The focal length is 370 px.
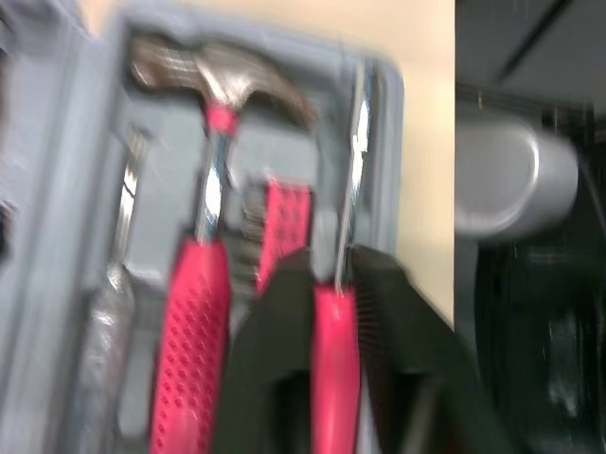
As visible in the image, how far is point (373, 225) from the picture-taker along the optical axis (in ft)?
0.50

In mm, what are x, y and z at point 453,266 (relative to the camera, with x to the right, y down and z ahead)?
(72, 18, 177)

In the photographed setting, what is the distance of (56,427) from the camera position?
4.86 inches

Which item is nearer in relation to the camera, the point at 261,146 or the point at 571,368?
the point at 261,146

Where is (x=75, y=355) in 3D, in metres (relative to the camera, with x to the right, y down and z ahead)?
(-0.079, 0.044, 0.128)

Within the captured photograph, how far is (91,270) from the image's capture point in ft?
0.43

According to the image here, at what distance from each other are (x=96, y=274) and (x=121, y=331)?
0.074 ft

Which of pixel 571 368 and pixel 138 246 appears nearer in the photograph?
pixel 138 246

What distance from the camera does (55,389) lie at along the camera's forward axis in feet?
0.41

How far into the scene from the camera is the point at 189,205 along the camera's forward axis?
0.14 meters

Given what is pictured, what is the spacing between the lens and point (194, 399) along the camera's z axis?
130 mm

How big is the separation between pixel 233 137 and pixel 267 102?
0.02 metres

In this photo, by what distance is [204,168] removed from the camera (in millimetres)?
144

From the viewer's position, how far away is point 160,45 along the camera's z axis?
0.14m

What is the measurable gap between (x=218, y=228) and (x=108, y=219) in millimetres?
39

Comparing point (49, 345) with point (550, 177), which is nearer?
point (49, 345)

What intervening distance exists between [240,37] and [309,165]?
0.197ft

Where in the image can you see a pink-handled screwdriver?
(336, 379)
